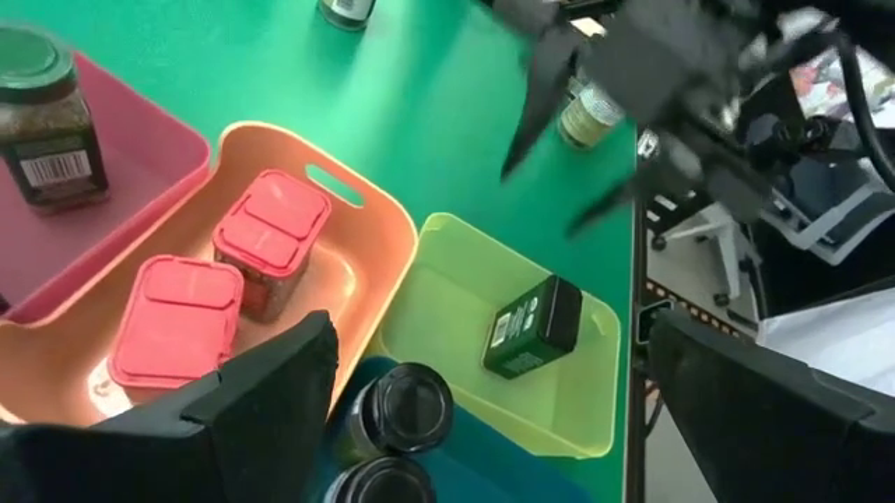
### After a vertical flip (top swapped with bottom), which half of the image would the green-lidded jar located at 48,133 be in, right or left?
left

### If the lid located at 38,81 were pushed a little toward the right edge of the frame, would it get farther from the centre?
no

### Starting at the black-lidded jar located at 399,421 in the picture, which direction, right or left, leads horizontally to the green-lidded jar located at 48,133?
left

### If this shot were displayed mirrored, like a selfie preview, is the lid located at 38,81 on the left or right of the black-lidded jar located at 399,421?
right

